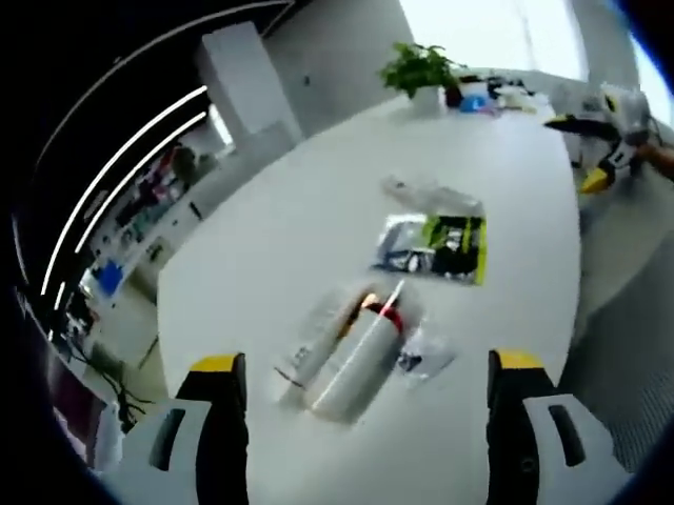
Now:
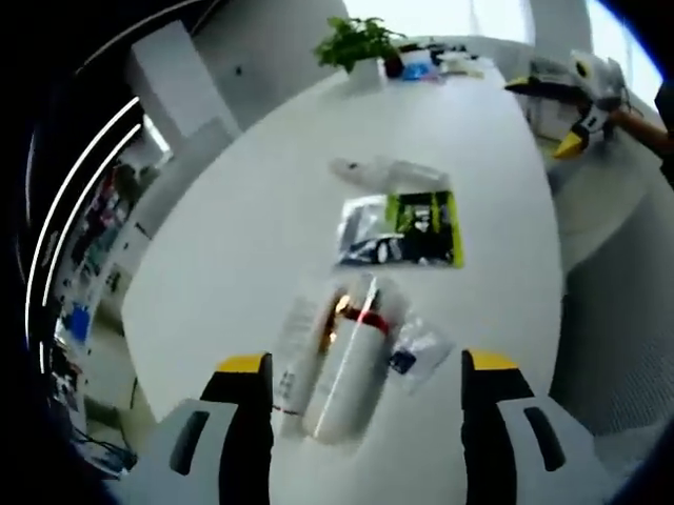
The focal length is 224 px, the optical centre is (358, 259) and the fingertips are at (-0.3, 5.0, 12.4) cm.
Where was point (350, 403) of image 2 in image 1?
[353, 385]
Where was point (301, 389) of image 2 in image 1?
[313, 365]
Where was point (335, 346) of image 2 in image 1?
[353, 334]
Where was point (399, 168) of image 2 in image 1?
[442, 193]
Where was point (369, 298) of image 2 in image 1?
[392, 296]
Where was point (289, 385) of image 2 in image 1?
[302, 359]
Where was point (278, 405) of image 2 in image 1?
[288, 375]
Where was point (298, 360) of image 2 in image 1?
[317, 340]
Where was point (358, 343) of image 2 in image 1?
[376, 332]
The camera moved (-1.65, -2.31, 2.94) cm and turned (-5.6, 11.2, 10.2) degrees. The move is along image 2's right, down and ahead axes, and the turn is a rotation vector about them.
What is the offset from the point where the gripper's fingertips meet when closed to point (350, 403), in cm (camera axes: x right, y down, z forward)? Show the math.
Match in image 1: (353, 385)
Lens distortion: too large to triangulate
Depth ≈ 16.7 cm
Right of the camera ≈ -0.8 cm
Down from the camera ≈ 12.7 cm
From the fingertips = (right, down, depth) - fingertips = (-0.8, 12.7, 16.7) - (-0.3, 5.0, 12.4) = (-0.5, 7.7, 4.3) cm
Between the fingers? no
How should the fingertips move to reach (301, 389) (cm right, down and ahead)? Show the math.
Match in image 1: (313, 365)
Lens distortion: too large to triangulate
Depth ≈ 18.5 cm
Right of the camera ≈ -5.5 cm
Down from the camera ≈ 12.6 cm
From the fingertips = (right, down, depth) - fingertips = (-5.5, 12.6, 18.5) - (-0.3, 5.0, 12.4) = (-5.2, 7.6, 6.1) cm
Between the fingers? no
